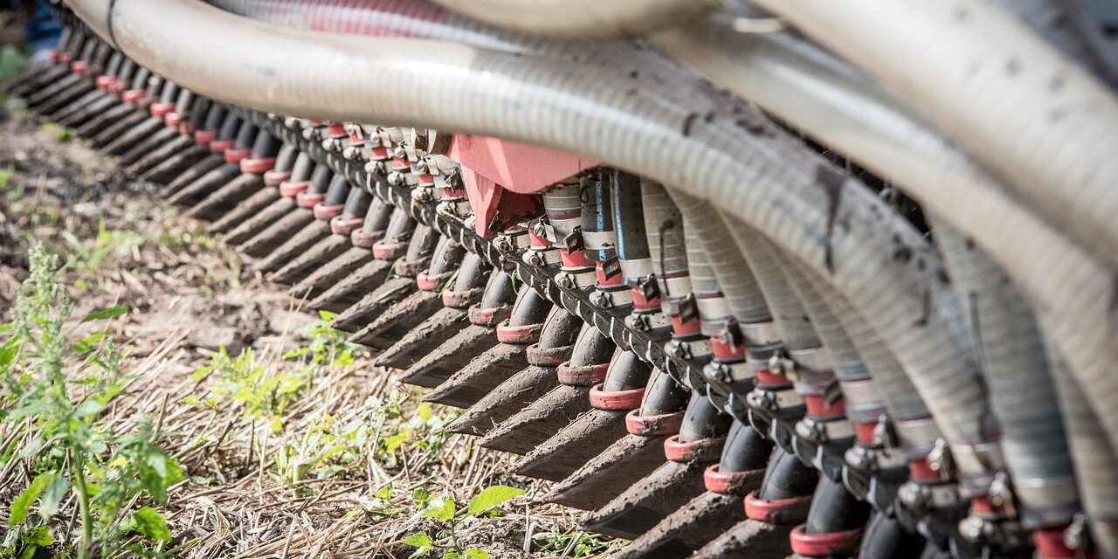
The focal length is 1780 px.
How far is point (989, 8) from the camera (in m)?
1.291
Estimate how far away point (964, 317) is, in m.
1.448
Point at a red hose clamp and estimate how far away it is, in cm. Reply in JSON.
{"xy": [777, 509], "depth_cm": 177.1}
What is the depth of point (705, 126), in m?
1.480
